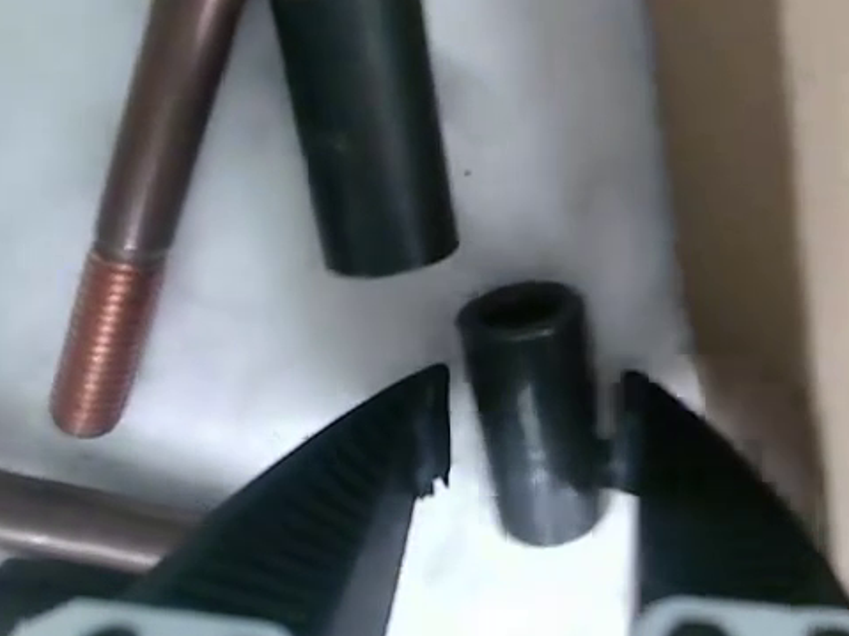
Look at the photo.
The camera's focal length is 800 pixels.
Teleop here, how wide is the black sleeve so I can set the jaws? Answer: Roughly 1.7 cm
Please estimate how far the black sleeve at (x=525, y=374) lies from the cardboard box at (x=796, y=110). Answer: Roughly 5.1 cm
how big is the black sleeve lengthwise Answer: Roughly 4.0 cm
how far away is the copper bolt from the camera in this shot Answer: Roughly 9.5 cm
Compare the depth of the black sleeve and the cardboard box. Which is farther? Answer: The black sleeve
